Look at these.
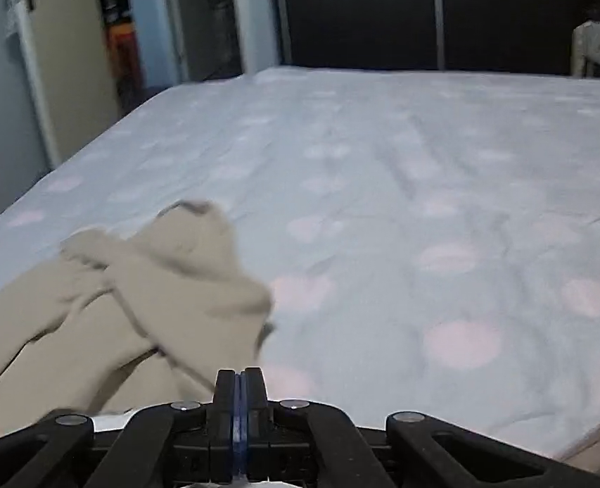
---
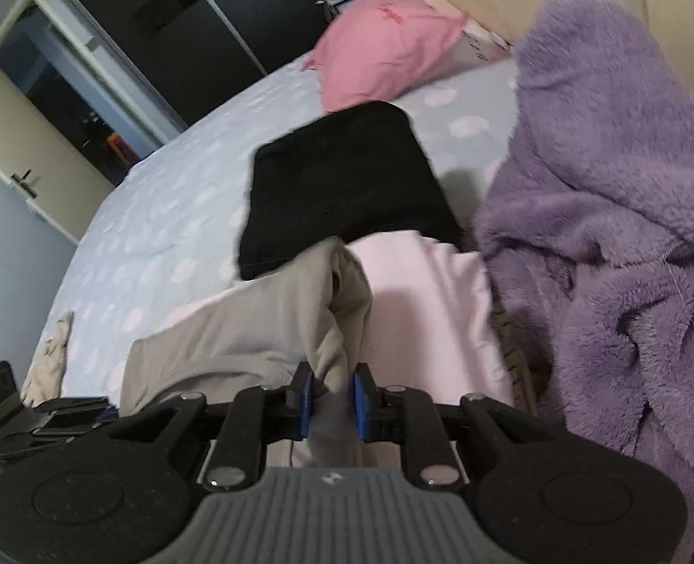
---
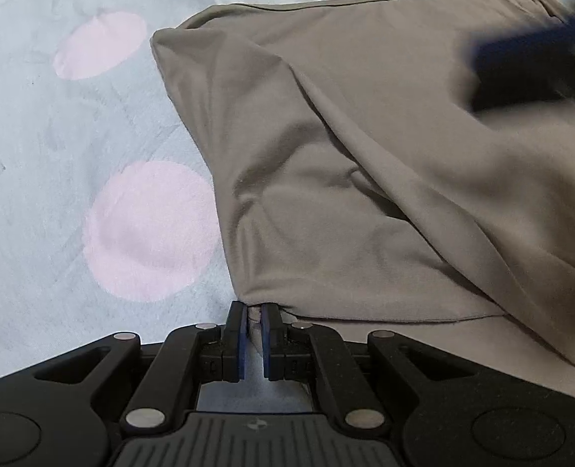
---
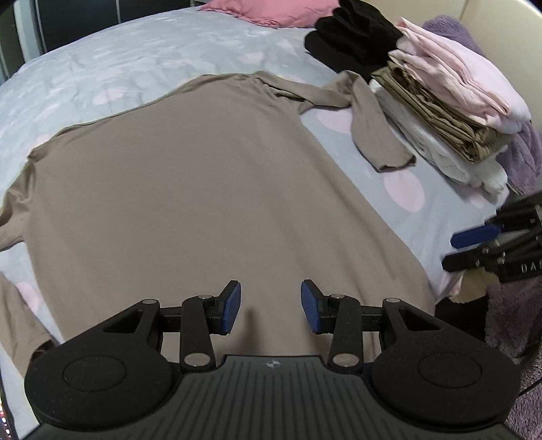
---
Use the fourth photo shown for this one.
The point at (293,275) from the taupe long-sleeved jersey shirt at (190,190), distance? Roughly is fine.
Straight line: 6 in.
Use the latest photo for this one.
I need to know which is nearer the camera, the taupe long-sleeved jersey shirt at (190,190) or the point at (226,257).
Going with the point at (226,257).
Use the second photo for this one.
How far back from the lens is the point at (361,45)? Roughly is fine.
About 29 in from the camera.
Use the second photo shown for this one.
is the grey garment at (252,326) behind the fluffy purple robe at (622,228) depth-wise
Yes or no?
no
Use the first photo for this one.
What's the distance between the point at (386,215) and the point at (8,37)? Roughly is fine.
My estimate is 69 in.
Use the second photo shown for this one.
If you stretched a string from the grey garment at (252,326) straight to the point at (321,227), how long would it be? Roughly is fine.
~10 in
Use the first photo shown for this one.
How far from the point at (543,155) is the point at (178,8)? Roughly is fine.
Close to 127 in.
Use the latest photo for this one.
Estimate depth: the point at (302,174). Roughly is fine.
It's 11 in away.
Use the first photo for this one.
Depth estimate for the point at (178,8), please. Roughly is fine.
I'd say 135 in.
